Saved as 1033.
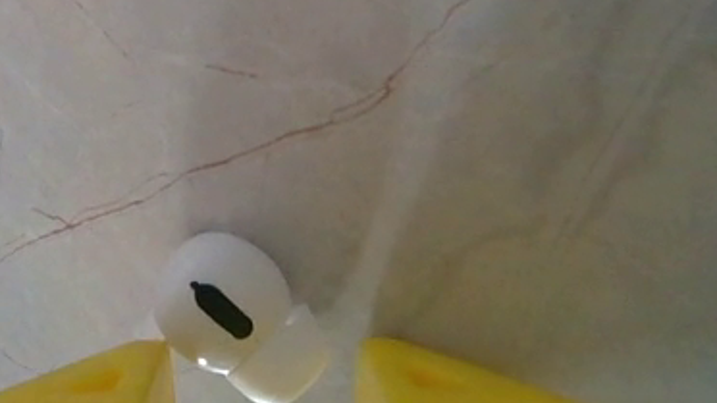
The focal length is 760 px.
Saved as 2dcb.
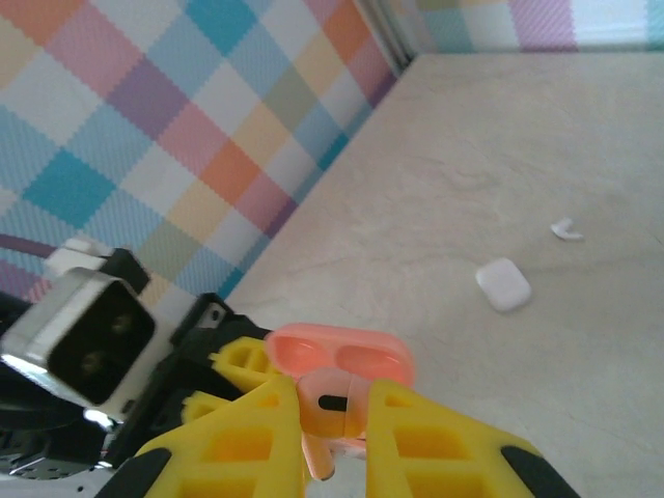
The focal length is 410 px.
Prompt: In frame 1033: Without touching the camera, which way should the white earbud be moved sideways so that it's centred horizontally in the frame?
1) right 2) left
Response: 1)

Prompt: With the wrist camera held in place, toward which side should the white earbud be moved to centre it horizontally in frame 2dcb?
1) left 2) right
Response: 1)

